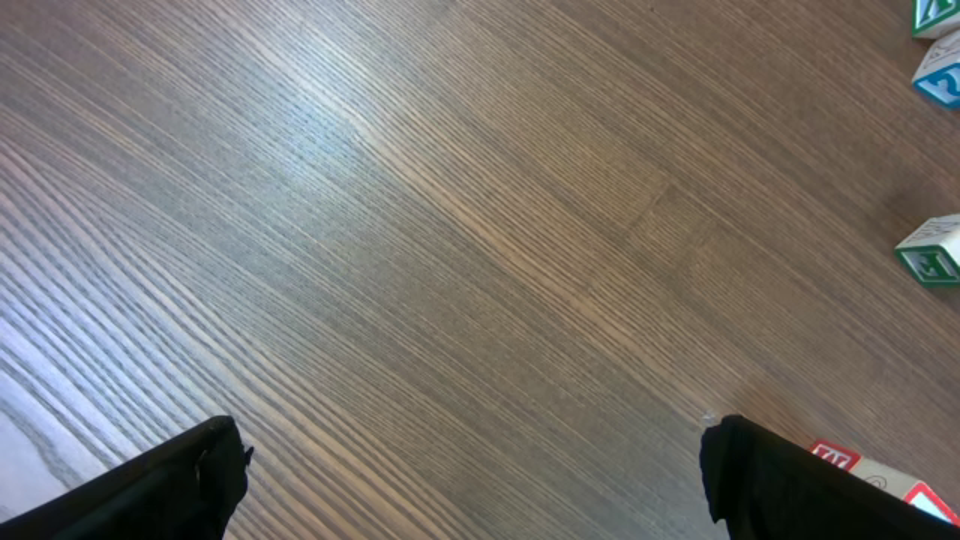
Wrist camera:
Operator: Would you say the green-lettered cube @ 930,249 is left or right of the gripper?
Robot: right
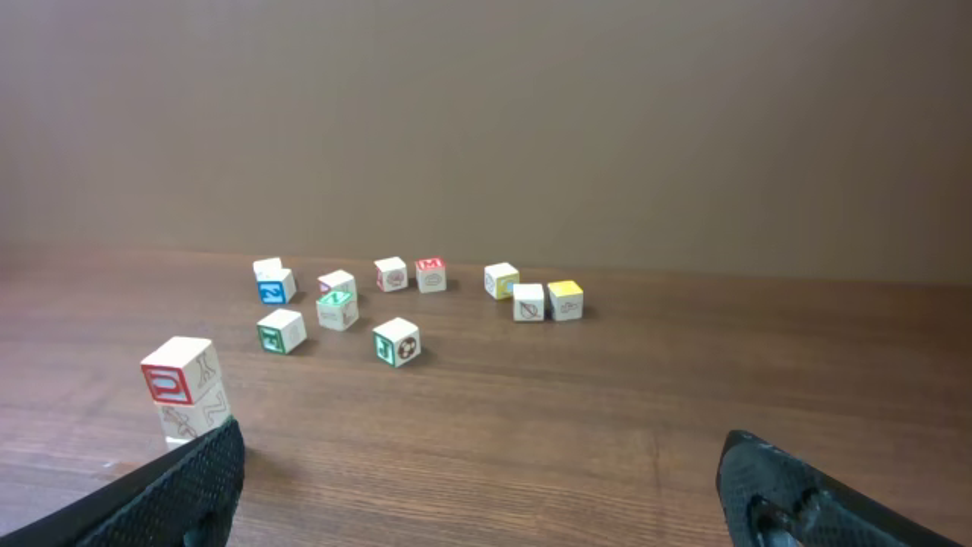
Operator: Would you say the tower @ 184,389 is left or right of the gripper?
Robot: left
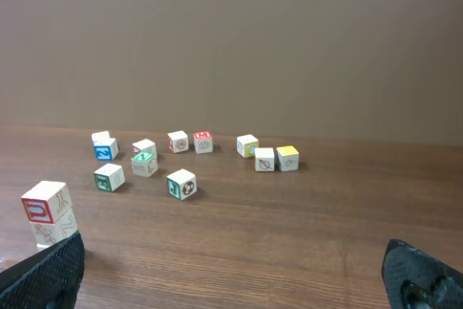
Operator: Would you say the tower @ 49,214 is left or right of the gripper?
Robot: left
